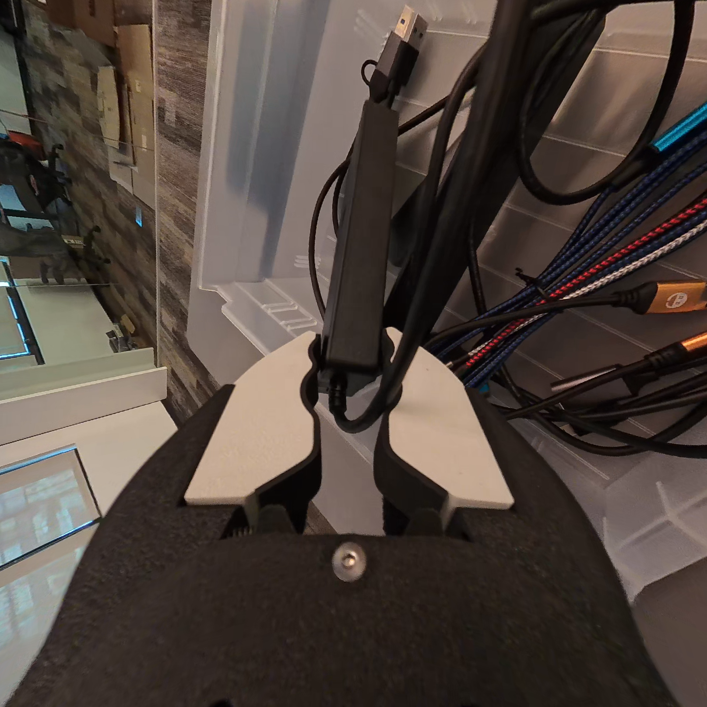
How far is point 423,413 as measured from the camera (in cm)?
8.4

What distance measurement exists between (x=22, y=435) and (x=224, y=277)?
10.841 feet

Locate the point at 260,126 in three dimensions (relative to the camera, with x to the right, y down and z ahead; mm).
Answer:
(-57, -140, 183)

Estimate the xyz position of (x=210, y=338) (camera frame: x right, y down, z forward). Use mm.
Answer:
(-219, -23, 456)

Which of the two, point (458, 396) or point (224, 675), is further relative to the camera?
point (458, 396)

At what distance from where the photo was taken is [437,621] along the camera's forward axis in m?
0.04

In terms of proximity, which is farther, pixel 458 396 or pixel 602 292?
pixel 602 292

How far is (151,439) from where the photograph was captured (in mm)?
2658

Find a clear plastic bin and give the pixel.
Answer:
[567,339]

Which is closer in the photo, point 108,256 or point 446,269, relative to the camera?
point 446,269

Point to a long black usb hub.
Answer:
(361, 245)

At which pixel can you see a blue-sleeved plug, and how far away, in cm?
[681, 130], 11.3 cm

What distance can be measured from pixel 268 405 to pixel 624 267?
6.00 inches

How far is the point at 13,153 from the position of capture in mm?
3524

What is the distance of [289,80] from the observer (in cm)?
25.6

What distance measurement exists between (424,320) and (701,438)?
0.17 meters

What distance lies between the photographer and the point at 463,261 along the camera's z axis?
15.7 centimetres

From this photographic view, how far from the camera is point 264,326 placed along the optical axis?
19.8cm

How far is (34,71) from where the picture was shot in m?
3.95

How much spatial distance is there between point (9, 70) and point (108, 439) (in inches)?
227.99
